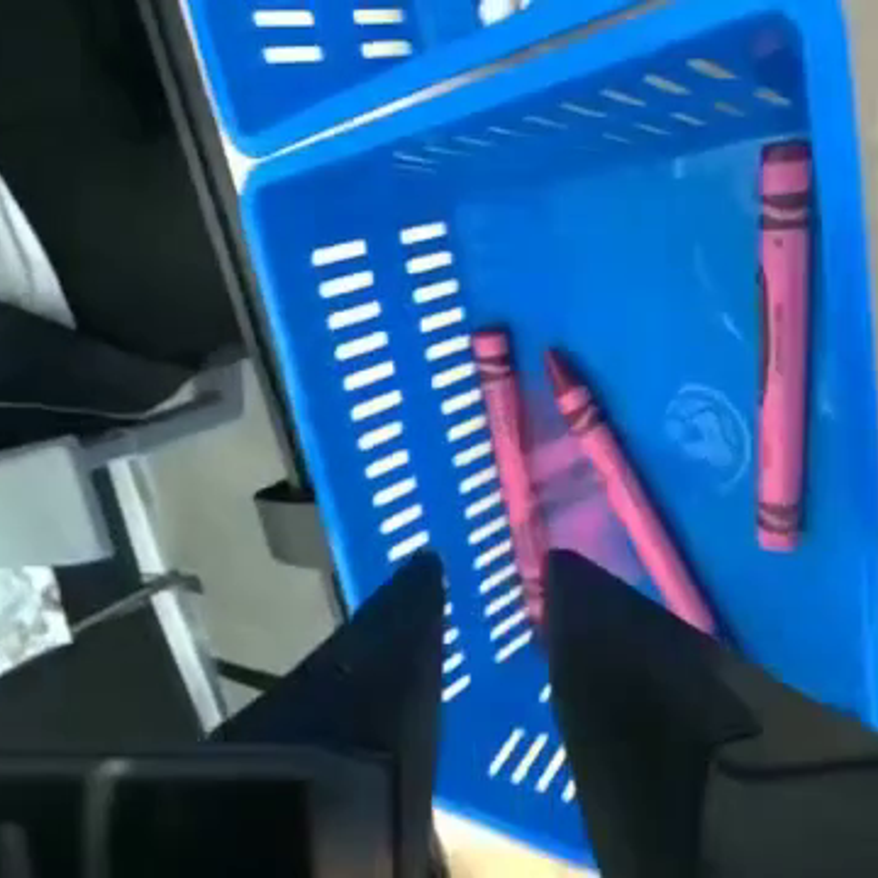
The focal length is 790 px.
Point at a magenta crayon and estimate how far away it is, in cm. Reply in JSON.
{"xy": [786, 157], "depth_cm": 13.4}
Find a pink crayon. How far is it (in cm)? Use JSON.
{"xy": [488, 342], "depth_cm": 18.8}
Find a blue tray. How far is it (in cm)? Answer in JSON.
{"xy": [532, 206], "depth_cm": 17.8}
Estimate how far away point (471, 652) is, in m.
0.196
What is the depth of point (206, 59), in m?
0.148
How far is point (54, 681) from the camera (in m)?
1.641
